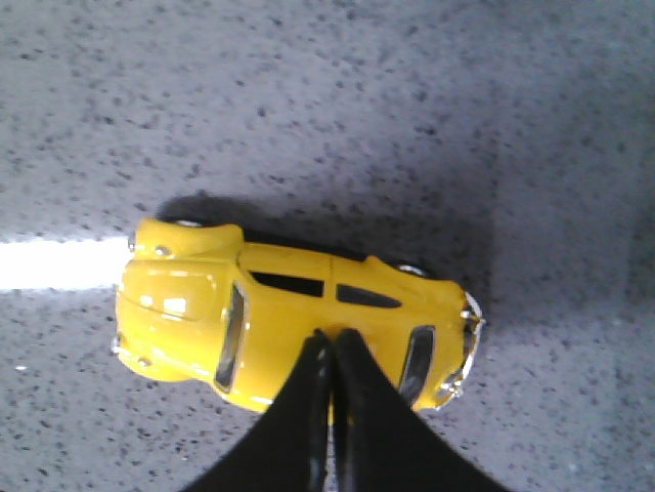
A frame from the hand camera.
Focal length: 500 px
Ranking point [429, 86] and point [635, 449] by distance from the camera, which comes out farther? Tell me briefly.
Measured from the camera, the farther of point [429, 86] and point [635, 449] is point [635, 449].
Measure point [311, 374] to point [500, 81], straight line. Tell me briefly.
distance from point [311, 374] to point [500, 81] is roughly 4.2 inches
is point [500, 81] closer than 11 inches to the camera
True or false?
True.
